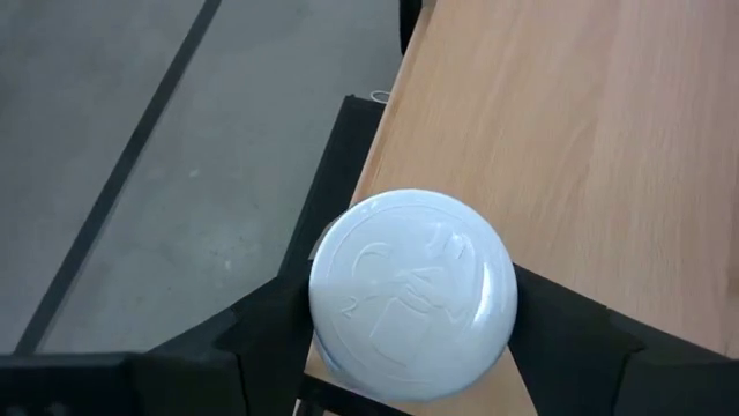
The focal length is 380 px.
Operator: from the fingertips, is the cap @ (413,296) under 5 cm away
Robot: yes
